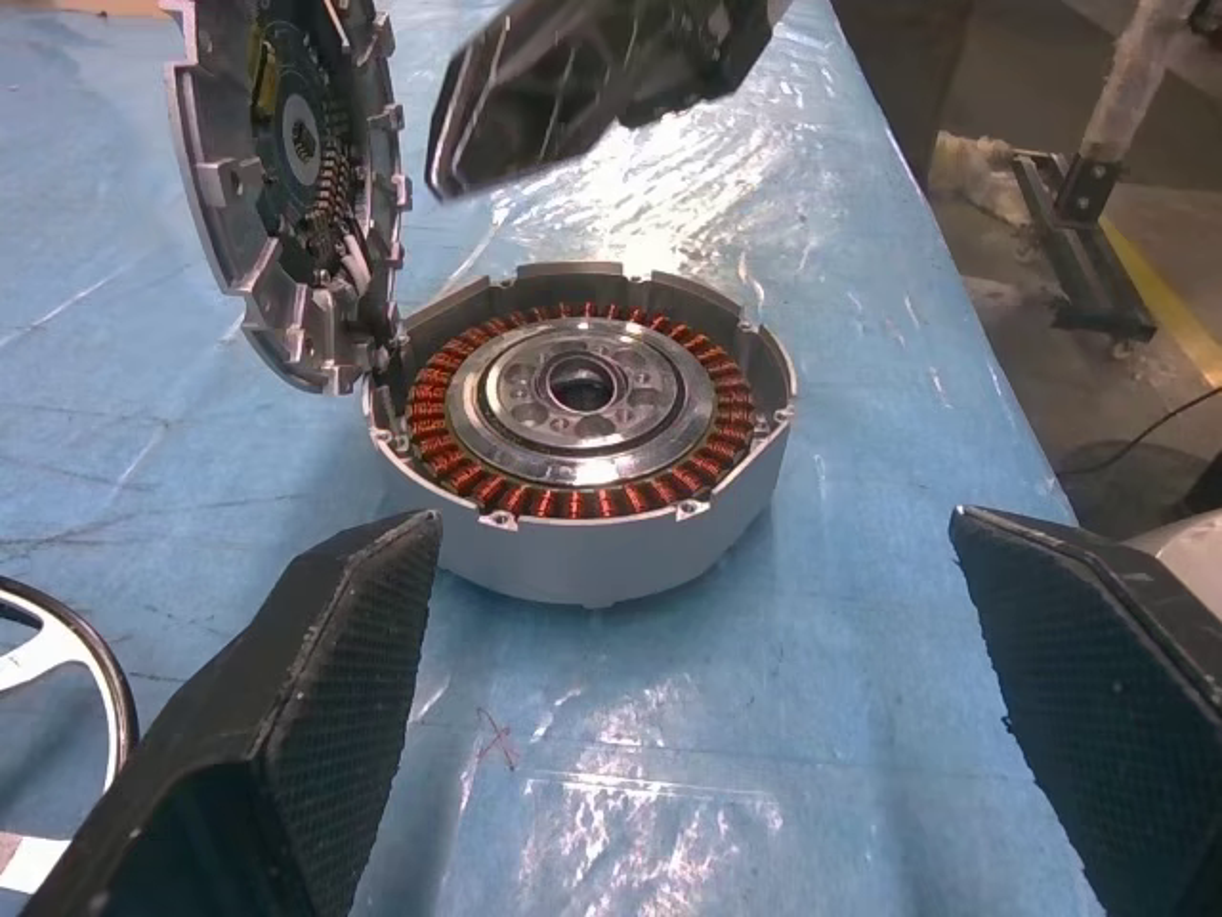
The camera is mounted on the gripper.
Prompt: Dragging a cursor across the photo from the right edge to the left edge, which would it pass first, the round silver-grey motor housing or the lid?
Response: the round silver-grey motor housing

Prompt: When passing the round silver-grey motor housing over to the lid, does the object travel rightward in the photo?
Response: no

